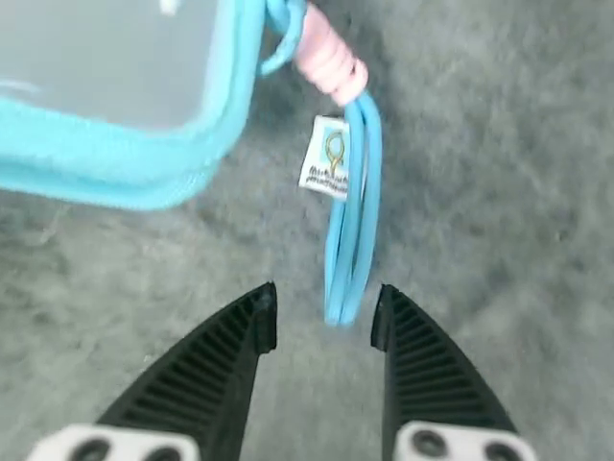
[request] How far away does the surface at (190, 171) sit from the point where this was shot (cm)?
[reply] 11.9 centimeters
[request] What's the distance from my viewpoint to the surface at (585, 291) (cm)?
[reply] 19.6 centimeters
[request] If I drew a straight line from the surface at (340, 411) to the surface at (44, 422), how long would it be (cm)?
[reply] 13.5 centimeters
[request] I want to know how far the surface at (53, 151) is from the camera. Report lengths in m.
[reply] 0.099 meters
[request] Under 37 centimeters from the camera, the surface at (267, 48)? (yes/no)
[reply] yes
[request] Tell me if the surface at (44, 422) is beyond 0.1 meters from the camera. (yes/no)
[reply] yes
